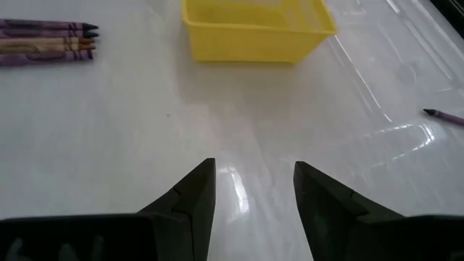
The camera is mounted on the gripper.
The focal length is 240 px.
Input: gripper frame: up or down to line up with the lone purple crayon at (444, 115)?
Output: Down
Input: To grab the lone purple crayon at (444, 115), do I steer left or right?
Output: Right
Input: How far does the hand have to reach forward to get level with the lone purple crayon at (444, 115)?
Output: 19.1cm
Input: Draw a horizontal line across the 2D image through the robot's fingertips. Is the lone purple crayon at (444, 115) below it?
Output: No
